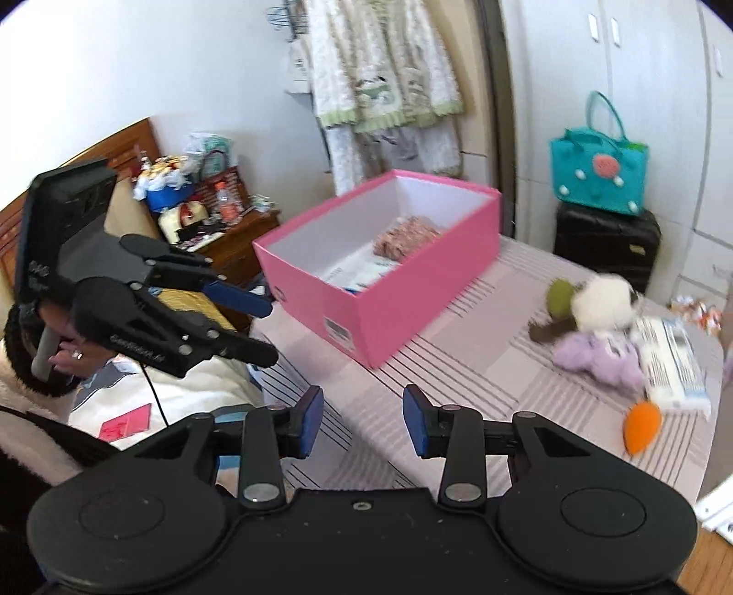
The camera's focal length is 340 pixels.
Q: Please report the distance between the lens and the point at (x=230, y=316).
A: 1294 mm.
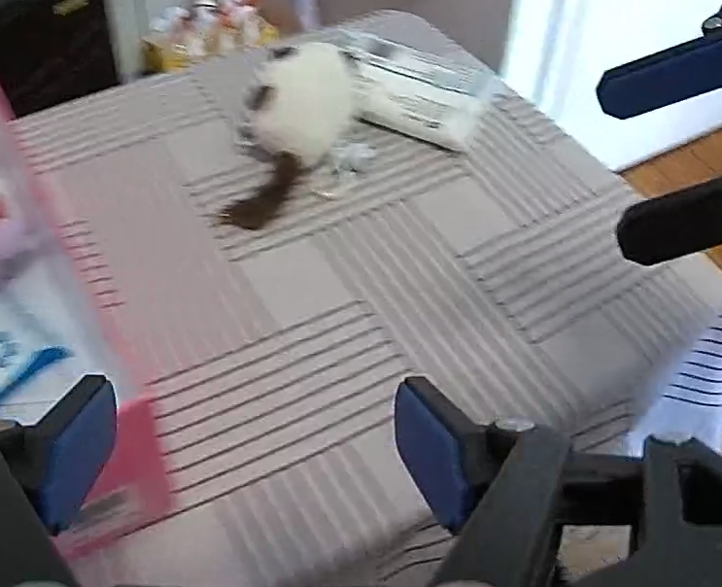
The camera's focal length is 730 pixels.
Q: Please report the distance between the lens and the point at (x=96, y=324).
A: 285 mm.
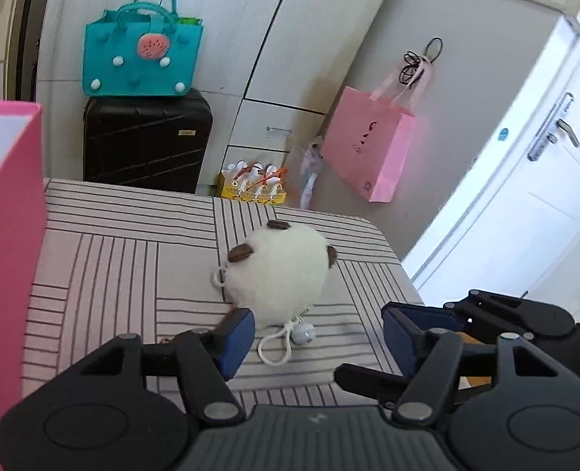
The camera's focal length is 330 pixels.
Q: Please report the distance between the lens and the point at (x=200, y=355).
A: 89 mm.
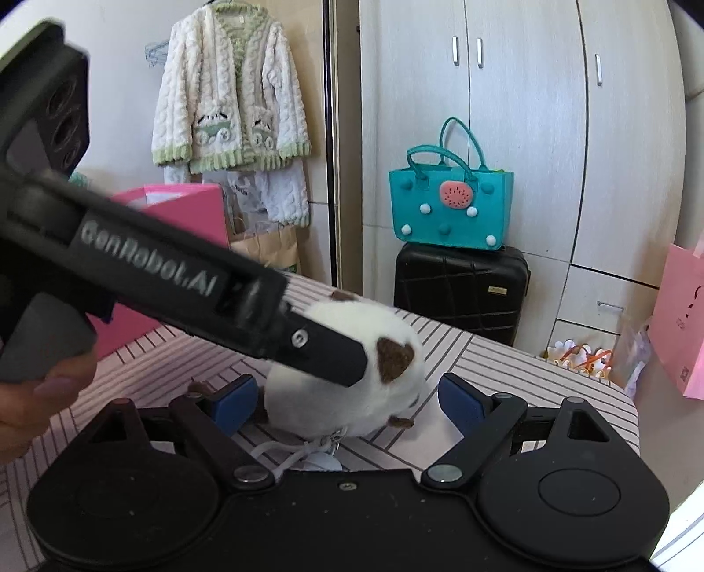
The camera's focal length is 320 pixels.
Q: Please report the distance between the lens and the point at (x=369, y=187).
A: 1046 mm.
